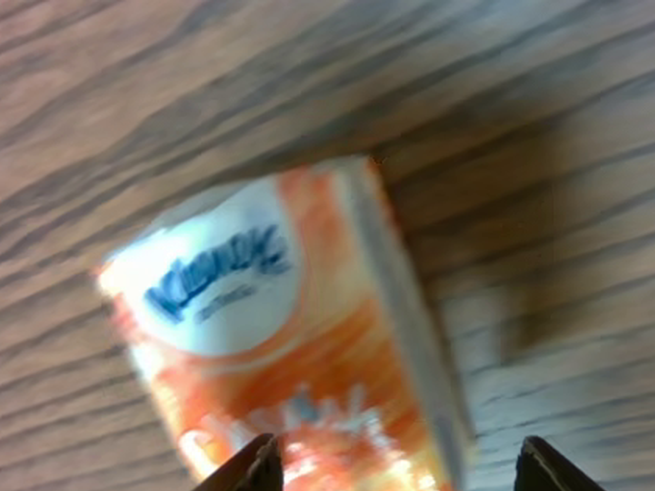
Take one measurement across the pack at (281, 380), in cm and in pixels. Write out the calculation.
Physical size: about 5.8 cm
Edge pixels: (165, 426), (434, 321)
Apparent size = sqrt((434 - 165)^2 + (426 - 321)^2) = 289 px
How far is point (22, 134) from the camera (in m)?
0.109
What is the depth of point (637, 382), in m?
0.110
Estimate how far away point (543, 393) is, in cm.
11.4
